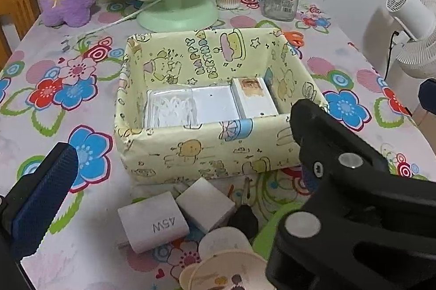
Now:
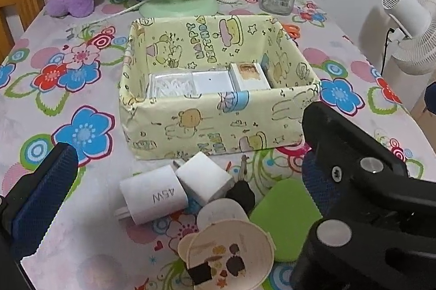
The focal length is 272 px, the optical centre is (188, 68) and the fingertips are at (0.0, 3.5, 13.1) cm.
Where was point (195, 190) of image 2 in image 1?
[196, 218]
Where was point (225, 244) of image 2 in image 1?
[227, 275]
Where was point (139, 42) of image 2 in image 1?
[135, 60]
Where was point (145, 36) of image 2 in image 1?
[142, 52]
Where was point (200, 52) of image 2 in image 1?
[200, 68]
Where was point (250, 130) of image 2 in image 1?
[253, 156]
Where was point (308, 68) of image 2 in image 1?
[314, 89]
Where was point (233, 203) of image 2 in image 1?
[235, 232]
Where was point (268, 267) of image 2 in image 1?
out of view
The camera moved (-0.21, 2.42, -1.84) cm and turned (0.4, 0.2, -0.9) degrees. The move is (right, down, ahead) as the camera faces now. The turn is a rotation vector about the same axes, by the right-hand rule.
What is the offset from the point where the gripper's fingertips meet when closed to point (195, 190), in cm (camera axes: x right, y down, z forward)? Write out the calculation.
Match in image 1: (196, 218)
Lens distortion: too large to triangulate
Depth by eye ≈ 24.1 cm
Right of the camera ≈ 0.7 cm
Down from the camera ≈ 11.7 cm
From the fingertips = (right, down, depth) - fingertips = (0.7, 11.7, 24.1) - (0.0, 3.5, 13.1) = (0.7, 8.2, 11.0) cm
Would closing now pinch that exact spot? no
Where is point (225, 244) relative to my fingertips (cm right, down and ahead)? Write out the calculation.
Match in image 1: (227, 275)
Lens distortion: too large to triangulate
Depth by eye ≈ 19.1 cm
Right of the camera ≈ 3.1 cm
Down from the camera ≈ 14.8 cm
From the fingertips = (right, down, depth) - fingertips = (3.1, 14.8, 19.1) - (0.0, 3.5, 13.1) = (3.1, 11.3, 6.0) cm
Would closing now pinch that exact spot? no
